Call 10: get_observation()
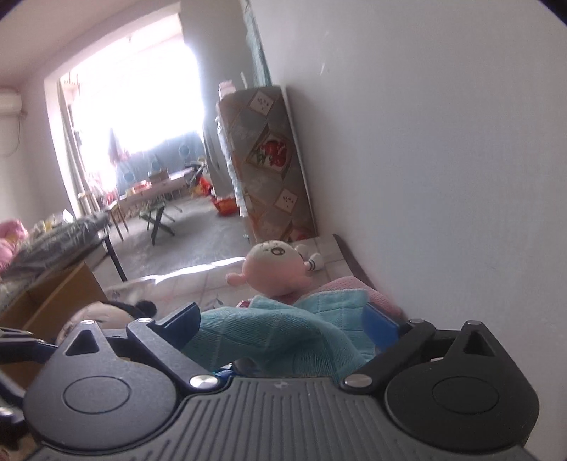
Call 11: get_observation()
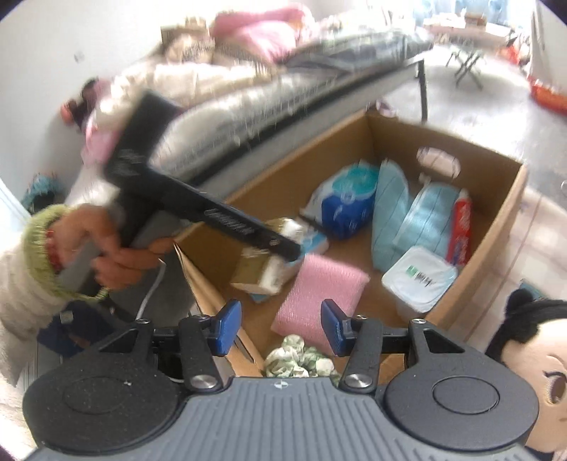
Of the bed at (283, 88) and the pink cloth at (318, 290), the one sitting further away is the bed.
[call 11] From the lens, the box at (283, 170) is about fourteen inches away.
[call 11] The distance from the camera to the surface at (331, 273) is twelve inches.
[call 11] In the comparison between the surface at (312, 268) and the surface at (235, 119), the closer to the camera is the surface at (312, 268).
